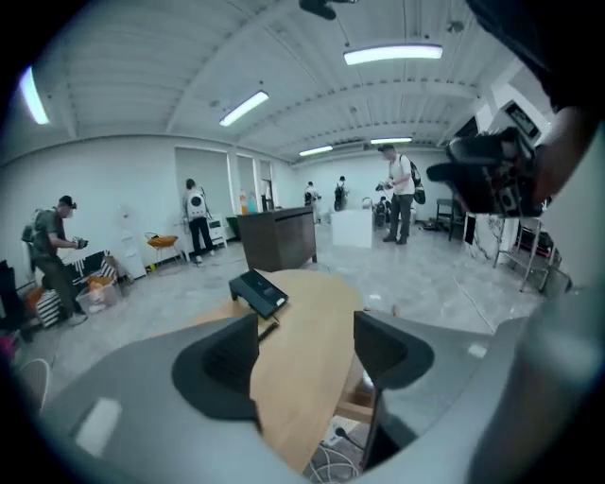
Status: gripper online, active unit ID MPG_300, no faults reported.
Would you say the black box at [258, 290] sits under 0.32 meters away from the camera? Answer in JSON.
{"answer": false}
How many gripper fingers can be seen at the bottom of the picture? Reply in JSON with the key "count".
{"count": 2}
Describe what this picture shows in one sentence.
A wide-angle view from a gripper shows a wooden tabletop with a black device on it, in a bright white room where several people are standing around.
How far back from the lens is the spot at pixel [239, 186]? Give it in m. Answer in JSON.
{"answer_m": 3.79}
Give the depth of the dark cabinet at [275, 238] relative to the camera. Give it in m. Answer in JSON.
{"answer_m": 1.14}
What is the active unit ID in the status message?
The active unit ID is MPG_300.
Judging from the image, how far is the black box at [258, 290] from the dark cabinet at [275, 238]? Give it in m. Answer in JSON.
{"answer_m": 0.71}
